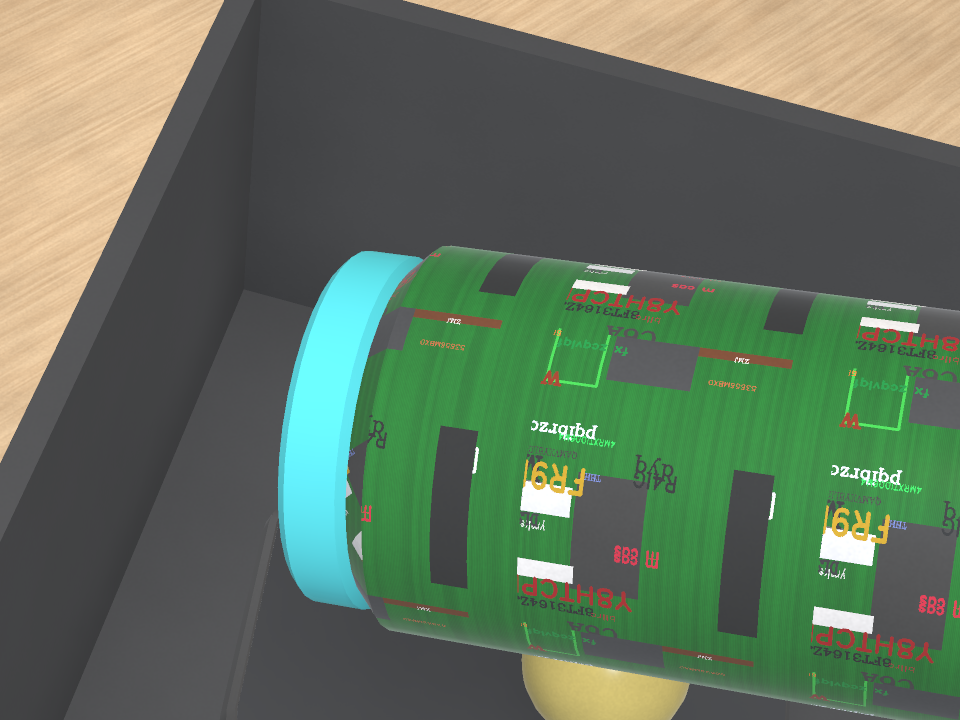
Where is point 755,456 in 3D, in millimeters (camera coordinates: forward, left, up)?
(397, -52, -18)

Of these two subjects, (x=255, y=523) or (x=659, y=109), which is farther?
(x=255, y=523)

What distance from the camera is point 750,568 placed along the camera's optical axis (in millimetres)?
398

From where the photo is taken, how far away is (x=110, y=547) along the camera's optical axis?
50.9 centimetres

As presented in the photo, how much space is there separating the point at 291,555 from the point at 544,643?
0.182 ft

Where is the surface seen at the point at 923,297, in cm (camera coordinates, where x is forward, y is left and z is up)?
(53.6, -11.4, 1.6)

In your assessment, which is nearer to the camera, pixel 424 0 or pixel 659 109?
pixel 659 109

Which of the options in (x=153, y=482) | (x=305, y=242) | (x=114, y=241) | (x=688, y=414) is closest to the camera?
(x=688, y=414)

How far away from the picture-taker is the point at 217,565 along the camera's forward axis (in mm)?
541

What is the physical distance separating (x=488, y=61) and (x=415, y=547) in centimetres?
14.5

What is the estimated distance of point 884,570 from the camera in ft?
1.283

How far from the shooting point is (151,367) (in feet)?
1.639

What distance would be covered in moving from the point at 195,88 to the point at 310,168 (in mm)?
75

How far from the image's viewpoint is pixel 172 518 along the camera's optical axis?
54.8cm

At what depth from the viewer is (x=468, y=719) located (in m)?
0.486

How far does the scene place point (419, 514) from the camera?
16.31 inches

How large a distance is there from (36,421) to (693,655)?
14.0cm
